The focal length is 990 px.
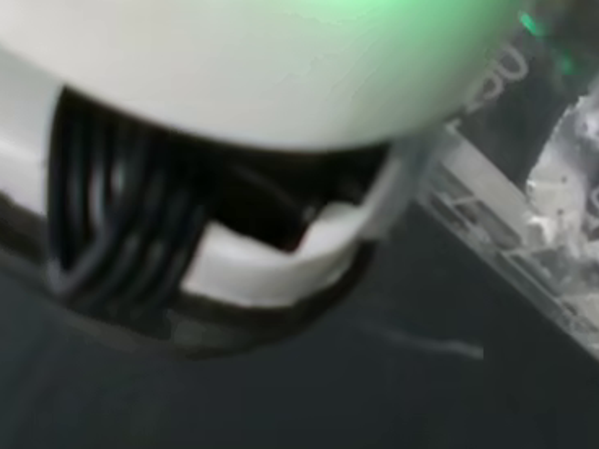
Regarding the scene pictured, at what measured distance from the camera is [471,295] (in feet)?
1.087

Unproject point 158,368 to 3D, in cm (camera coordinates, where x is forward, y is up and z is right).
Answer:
(41.8, -6.0, -5.8)

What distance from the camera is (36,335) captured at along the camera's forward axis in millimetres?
505

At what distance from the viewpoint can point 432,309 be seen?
1.111 feet

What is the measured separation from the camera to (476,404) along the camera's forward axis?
0.297 meters

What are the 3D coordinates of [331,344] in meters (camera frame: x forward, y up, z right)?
(0.360, -0.044, 0.011)

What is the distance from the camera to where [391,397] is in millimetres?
322

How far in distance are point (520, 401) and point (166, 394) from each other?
6.50 inches

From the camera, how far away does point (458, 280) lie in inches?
13.41

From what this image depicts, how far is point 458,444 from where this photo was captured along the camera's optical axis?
0.291 metres

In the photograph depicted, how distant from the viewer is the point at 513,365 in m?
0.299

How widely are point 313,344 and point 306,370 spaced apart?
1.1 cm

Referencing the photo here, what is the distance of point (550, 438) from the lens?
0.892ft

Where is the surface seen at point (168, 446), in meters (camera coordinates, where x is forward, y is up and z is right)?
(0.379, -0.084, -0.050)
